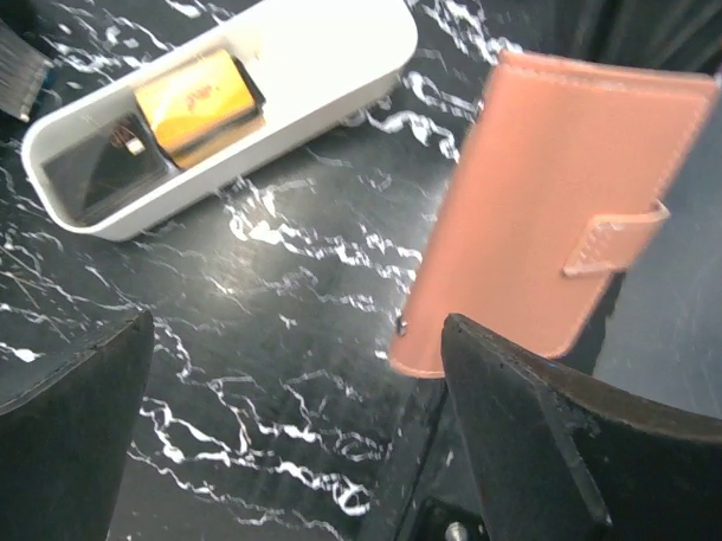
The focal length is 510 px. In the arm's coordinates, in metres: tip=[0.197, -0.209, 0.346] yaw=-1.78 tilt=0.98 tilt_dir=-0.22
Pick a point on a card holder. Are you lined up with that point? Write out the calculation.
Card holder: pixel (553, 214)
Going straight down, the gripper lands at: (289, 318)
Error right in the image ≈ 0.072 m
Error up in the image ≈ 0.030 m
Image right, in the arm's axes = (cos(yaw), sin(yaw)) = (cos(-1.78), sin(-1.78)) = (-0.208, -0.978)
Image up, in the arm's axes = (-sin(yaw), cos(yaw)) = (0.978, -0.208)
Move = error right × image right + error up × image up = 0.072 × (-0.208, -0.978) + 0.030 × (0.978, -0.208) = (0.014, -0.077) m
Target = tip + move = (0.197, -0.209) + (0.014, -0.077) = (0.211, -0.286) m
Length of the move = √(0.014² + (-0.077)²) = 0.078 m
Lined up (within 0.02 m)? 0.078 ≥ 0.02, so no
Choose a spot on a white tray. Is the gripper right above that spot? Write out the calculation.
White tray: pixel (323, 40)
Going straight down, the gripper lands at: (289, 318)
Error right in the image ≈ 0.030 m
Error up in the image ≈ 0.266 m
Image right, in the arm's axes = (cos(yaw), sin(yaw)) = (cos(-1.78), sin(-1.78)) = (-0.208, -0.978)
Image up, in the arm's axes = (-sin(yaw), cos(yaw)) = (0.978, -0.208)
Move = error right × image right + error up × image up = 0.030 × (-0.208, -0.978) + 0.266 × (0.978, -0.208) = (0.254, -0.085) m
Target = tip + move = (0.197, -0.209) + (0.254, -0.085) = (0.451, -0.294) m
Length of the move = √(0.254² + (-0.085)²) = 0.268 m
Lined up (within 0.02 m)? 0.268 ≥ 0.02, so no
